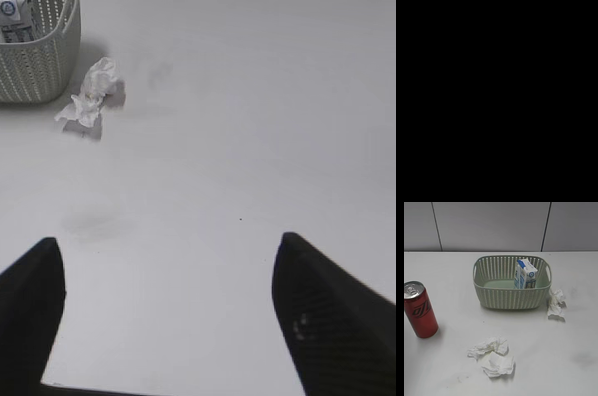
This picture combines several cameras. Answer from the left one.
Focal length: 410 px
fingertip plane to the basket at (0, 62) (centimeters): 31.8
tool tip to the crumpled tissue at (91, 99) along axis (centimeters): 35.3
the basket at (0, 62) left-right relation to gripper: left
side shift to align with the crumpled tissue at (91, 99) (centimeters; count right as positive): -8.2
